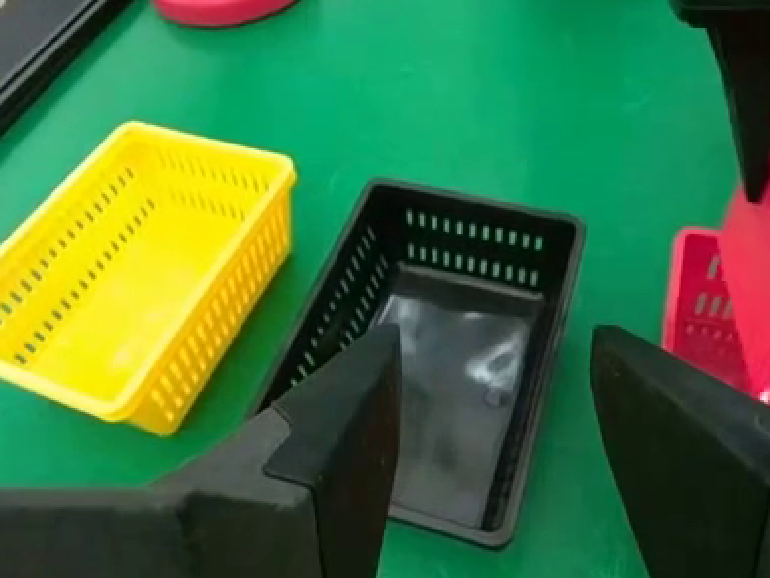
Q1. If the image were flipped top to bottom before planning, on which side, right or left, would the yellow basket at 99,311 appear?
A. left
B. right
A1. A

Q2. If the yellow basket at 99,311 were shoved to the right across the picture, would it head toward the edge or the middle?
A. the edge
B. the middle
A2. B

